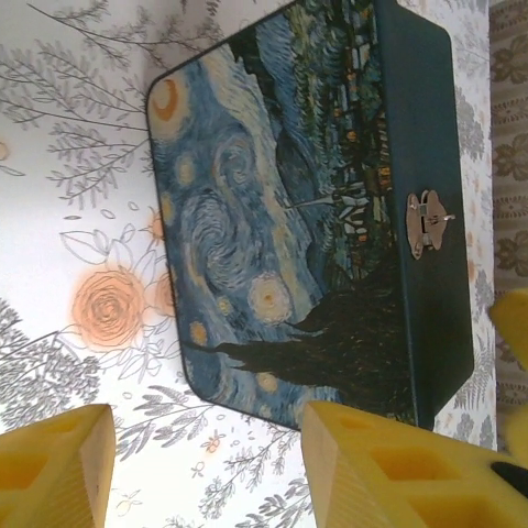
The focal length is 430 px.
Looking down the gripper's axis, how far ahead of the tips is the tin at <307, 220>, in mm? Roughly 86 millimeters.
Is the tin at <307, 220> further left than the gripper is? no
